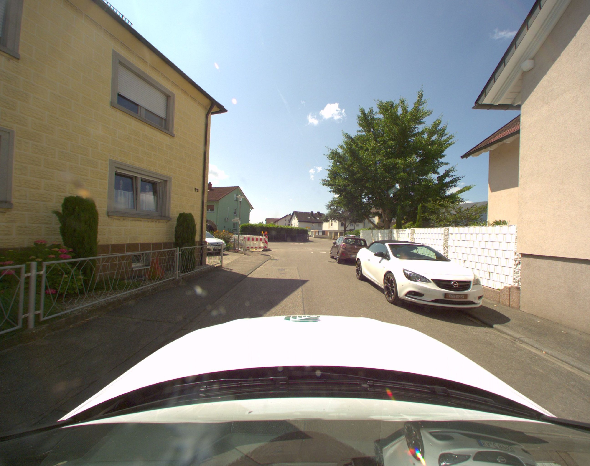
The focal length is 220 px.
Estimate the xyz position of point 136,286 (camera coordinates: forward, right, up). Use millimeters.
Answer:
(5249, -3881, -1283)

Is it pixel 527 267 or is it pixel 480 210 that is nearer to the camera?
pixel 527 267

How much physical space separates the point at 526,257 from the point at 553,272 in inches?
22.0

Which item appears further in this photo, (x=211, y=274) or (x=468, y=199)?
(x=468, y=199)

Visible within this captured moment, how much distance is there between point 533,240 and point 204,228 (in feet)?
32.9

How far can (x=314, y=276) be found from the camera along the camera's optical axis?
7732mm

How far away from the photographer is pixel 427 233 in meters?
8.76

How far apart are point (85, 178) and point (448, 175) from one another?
17.6 m

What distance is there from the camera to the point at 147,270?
275 inches

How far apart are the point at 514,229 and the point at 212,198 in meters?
38.0

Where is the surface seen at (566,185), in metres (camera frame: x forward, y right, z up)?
(4.09, 4.96, 0.85)

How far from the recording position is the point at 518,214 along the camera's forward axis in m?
4.94

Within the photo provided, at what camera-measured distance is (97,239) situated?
4852mm

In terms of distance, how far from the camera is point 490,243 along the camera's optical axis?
5907 millimetres

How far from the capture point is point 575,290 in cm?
392

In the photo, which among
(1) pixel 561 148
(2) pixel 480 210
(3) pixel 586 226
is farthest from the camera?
(2) pixel 480 210

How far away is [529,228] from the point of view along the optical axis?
4713 mm

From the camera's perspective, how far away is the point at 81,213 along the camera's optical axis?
461cm

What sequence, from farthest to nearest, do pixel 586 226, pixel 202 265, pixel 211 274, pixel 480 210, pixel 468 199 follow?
pixel 468 199
pixel 480 210
pixel 202 265
pixel 211 274
pixel 586 226

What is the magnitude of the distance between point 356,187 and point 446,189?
20.6ft

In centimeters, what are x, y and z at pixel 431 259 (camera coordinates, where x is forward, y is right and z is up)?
(559, 335, -69)

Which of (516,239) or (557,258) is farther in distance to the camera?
(516,239)

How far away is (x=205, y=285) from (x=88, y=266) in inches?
97.0
